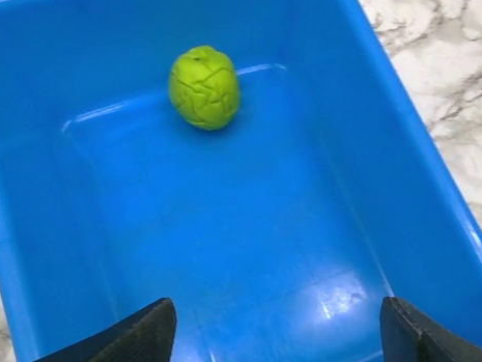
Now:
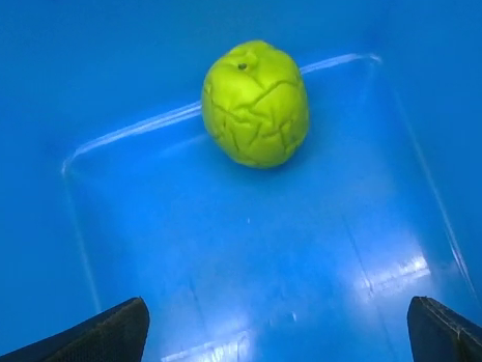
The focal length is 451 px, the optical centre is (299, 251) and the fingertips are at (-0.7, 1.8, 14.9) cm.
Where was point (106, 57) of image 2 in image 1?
[106, 49]
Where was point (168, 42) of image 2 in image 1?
[148, 42]
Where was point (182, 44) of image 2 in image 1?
[157, 45]
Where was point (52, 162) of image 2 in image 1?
[59, 126]
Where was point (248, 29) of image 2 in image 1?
[200, 39]
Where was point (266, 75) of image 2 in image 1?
[213, 64]
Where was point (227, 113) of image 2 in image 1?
[187, 86]
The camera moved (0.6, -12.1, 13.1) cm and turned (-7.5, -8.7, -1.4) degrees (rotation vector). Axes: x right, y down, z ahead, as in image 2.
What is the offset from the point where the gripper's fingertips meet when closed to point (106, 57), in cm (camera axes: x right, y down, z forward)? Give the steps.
Match in image 1: (106, 49)
Lens distortion: small
With the camera's turn undone = (106, 49) rotated by (7.5, 8.7, 1.4) degrees = (178, -18)
Shift in y = -18 − 57 = -75 px
Pixels from centre = -18 − 251 = -269 px
Depth = (focal length × move down − pixels from centre × move ahead) / shift = (451 × (-12.1) − (-269) × 13.1) / (-75) = (-5457.1 − (-3523.9)) / (-75) = -1933.2 / (-75) = 25.8 cm
Right of the camera ≈ -11.2 cm
Down from the camera ≈ -11.3 cm
From the fingertips = (right, down, depth) − fingertips = (-11.2, -11.3, 25.8) − (-0.7, 1.8, 14.9) = (-10.5, -13.1, 10.9) cm
Between the fingers? no
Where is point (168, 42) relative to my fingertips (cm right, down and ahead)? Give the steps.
Match in image 1: (148, 42)
Lens distortion: small
With the camera's turn undone = (148, 42) rotated by (7.5, 8.7, 1.4) degrees = (219, -28)
Shift in y = -28 − 42 = -70 px
Pixels from centre = -28 − 251 = -279 px
Depth = (focal length × move down − pixels from centre × move ahead) / shift = (451 × (-12.1) − (-279) × 13.1) / (-70) = (-5457.1 − (-3654.9)) / (-70) = -1802.2 / (-70) = 25.7 cm
Right of the camera = (x − centre x) × depth / focal length = (168 − 299) × 25.7 / 451 = -7.5 cm
Down from the camera = (y − centre y) × depth / focal length = (42 − 251) × 25.7 / 451 = -11.9 cm
From the fingertips = (right, down, depth) − fingertips = (-7.5, -11.9, 25.7) − (-0.7, 1.8, 14.9) = (-6.8, -13.7, 10.8) cm
Between the fingers? no
